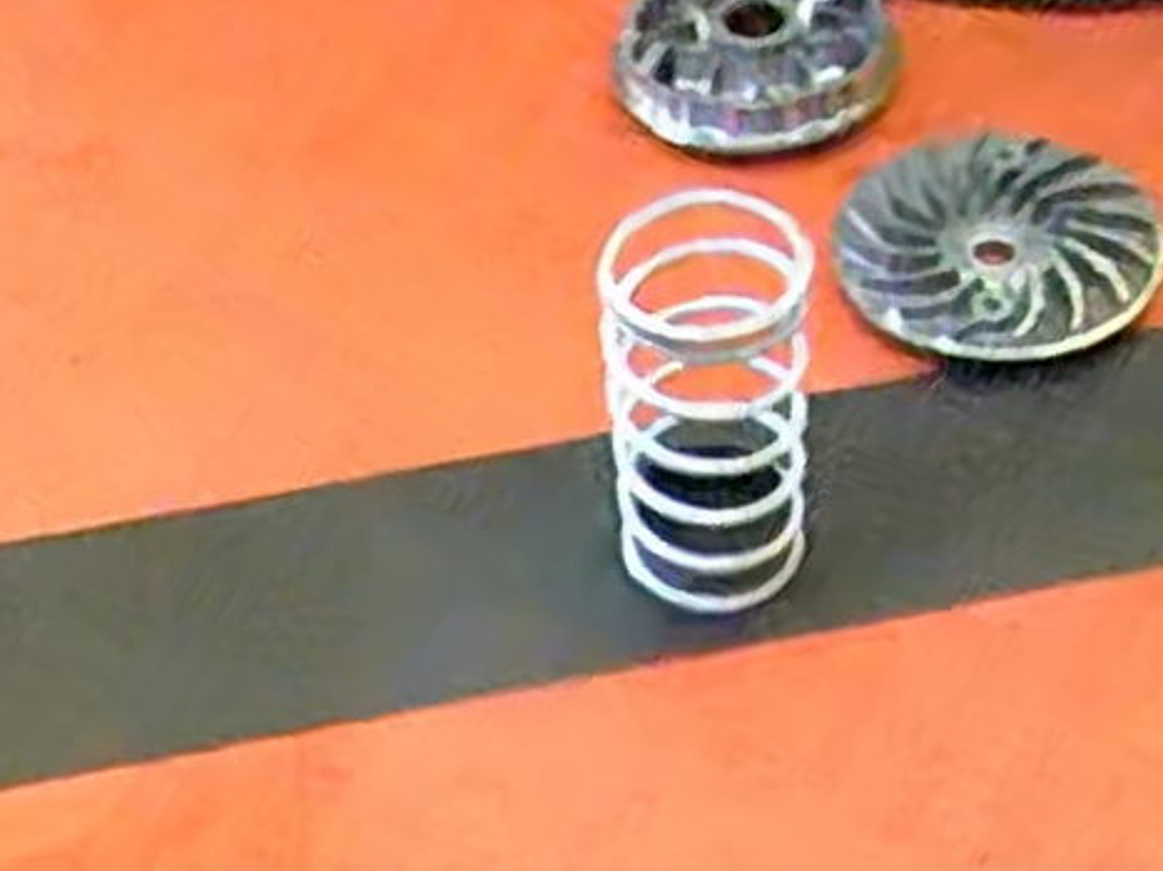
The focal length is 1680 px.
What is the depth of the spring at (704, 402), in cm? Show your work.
Opposite edges: (704, 188), (704, 616)
Actual size ≈ 12.7 cm
Apparent size = 616 - 188 = 428 px
Distance from the camera = focal length × actual size / apparent size = 1680 × 12.7 / 428 = 49.9 cm
